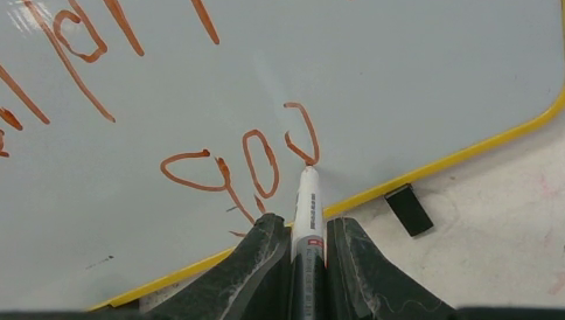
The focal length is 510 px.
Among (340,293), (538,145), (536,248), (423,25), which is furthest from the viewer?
(538,145)

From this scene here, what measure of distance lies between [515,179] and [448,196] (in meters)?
0.04

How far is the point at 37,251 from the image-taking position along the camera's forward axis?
0.24 m

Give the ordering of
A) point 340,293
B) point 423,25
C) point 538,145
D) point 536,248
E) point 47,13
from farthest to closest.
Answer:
point 538,145
point 536,248
point 423,25
point 47,13
point 340,293

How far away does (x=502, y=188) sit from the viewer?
9.93 inches

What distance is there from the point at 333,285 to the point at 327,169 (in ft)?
0.48

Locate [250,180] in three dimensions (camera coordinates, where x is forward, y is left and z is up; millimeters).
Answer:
(243, 15, -10)

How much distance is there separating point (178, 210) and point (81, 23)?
9.5 centimetres

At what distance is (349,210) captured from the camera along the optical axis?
10.72 inches

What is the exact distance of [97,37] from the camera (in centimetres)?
19.2

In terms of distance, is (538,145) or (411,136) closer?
(411,136)

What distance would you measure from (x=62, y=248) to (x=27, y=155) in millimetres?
52

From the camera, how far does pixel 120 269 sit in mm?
257

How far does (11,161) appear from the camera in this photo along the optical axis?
0.22 meters

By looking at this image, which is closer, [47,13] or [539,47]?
[47,13]

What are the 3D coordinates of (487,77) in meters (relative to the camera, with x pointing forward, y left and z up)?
(0.224, -0.093, 0.037)

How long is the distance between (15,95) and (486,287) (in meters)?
0.22

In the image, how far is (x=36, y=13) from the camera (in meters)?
0.18

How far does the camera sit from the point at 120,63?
200 mm

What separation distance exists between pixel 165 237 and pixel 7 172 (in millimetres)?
74

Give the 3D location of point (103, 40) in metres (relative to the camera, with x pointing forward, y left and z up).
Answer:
(0.194, 0.066, 0.045)

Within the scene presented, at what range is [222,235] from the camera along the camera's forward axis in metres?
0.26

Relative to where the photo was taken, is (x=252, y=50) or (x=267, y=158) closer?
(x=252, y=50)
